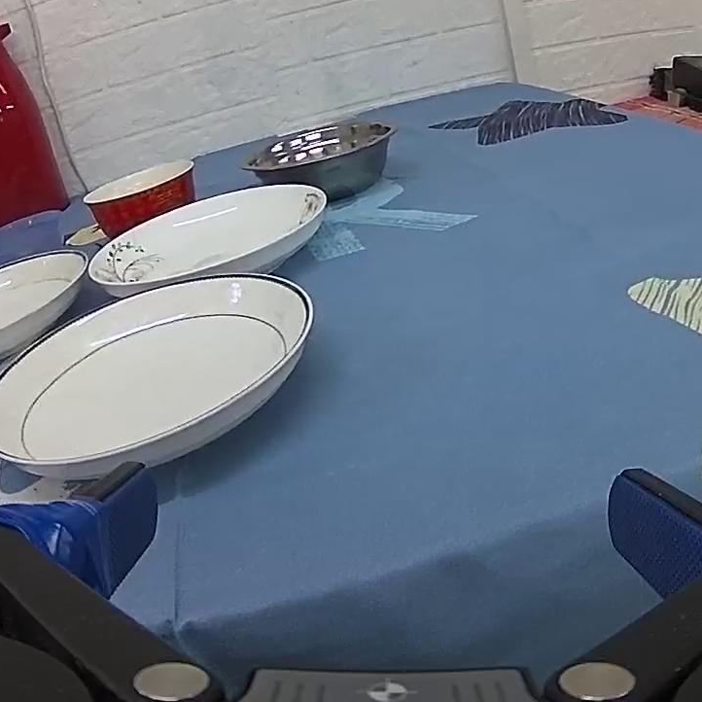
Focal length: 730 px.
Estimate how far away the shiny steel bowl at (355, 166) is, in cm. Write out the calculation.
Real size ~ 11.1 cm
Edges: (255, 175), (386, 153)
Size in pixels = sqrt((386 - 255)**2 + (175 - 153)**2) = 133 px
Depth = focal length * real size / size in pixels = 730 * 11.1 / 133 = 60.9 cm
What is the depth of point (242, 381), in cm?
34.0
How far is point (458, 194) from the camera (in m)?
0.566
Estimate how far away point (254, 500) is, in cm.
26.8
